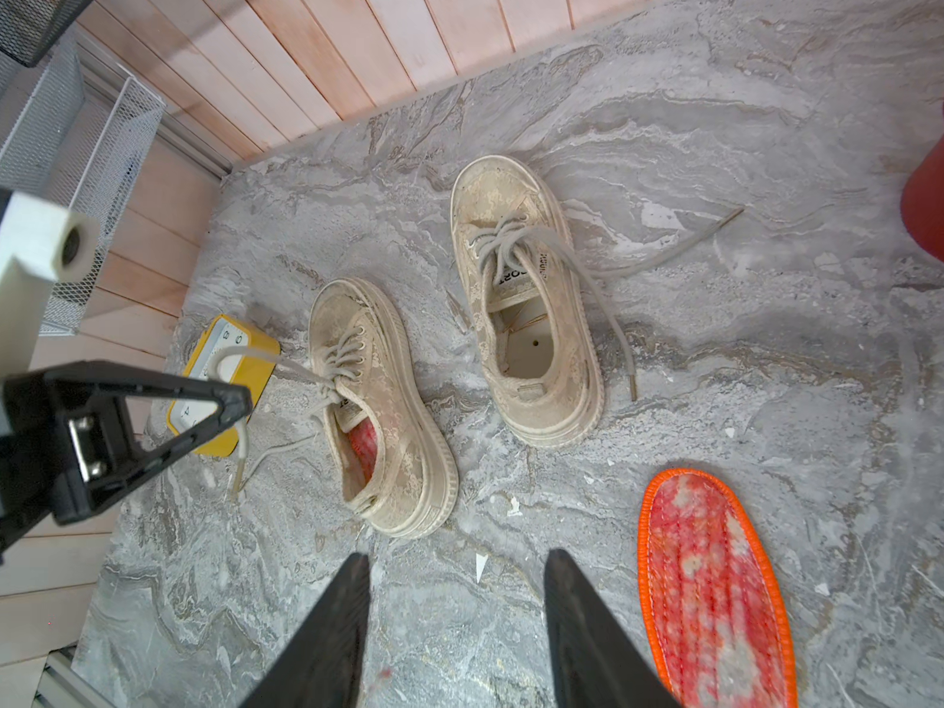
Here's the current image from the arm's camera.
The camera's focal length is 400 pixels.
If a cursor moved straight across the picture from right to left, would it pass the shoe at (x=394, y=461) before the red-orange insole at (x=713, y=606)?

no

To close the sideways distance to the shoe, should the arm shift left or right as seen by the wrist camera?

left

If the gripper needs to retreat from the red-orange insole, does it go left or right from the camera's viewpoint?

left

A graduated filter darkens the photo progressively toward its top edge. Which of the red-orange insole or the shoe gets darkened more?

the shoe

